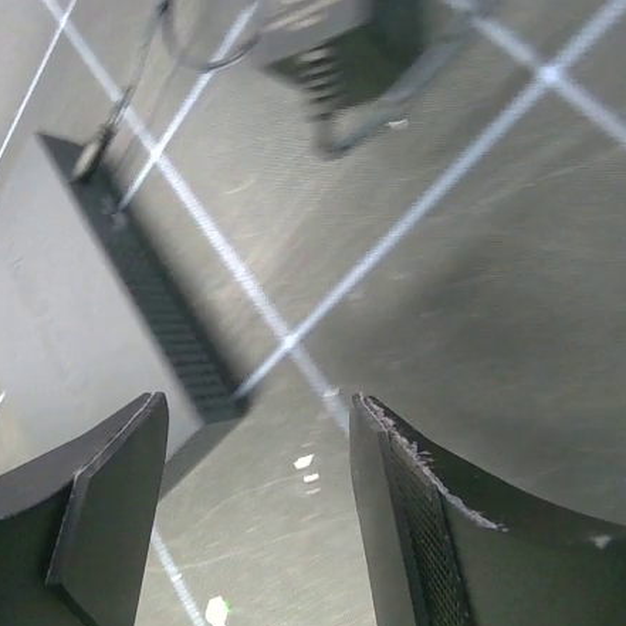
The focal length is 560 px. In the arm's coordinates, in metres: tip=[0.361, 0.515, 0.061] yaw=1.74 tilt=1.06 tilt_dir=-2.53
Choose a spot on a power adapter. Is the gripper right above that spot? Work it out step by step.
Power adapter: pixel (354, 51)
Spot straight below the gripper: (334, 397)
Error right in the image ≈ 0.028 m
Error up in the image ≈ 0.088 m
Image right, in the arm's axes = (cos(yaw), sin(yaw)) = (cos(1.74), sin(1.74)) = (-0.168, 0.986)
Image up, in the arm's axes = (-sin(yaw), cos(yaw)) = (-0.986, -0.168)
Move = error right × image right + error up × image up = 0.028 × (-0.168, 0.986) + 0.088 × (-0.986, -0.168) = (-0.091, 0.013) m
Target = tip + move = (0.361, 0.515) + (-0.091, 0.013) = (0.270, 0.528) m
Length of the move = √((-0.091)² + 0.013²) = 0.092 m
Lined up (within 0.02 m)? 0.092 ≥ 0.02, so no
